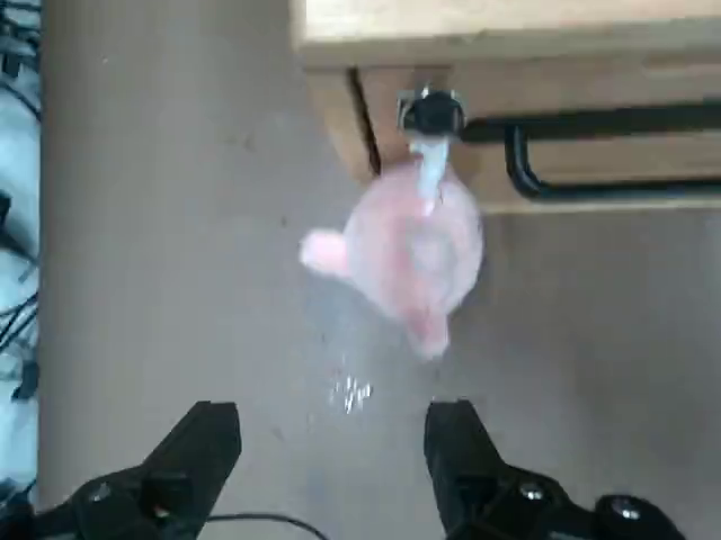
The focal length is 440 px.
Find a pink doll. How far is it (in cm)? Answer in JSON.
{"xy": [410, 254], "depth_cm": 18.6}
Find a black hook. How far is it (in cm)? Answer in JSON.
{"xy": [428, 113], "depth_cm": 15.2}
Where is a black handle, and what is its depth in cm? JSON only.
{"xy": [586, 124], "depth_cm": 18.3}
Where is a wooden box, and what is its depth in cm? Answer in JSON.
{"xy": [507, 34], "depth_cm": 11.3}
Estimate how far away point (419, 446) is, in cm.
43.3
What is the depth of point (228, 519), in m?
0.448
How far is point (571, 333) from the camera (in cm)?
42.3
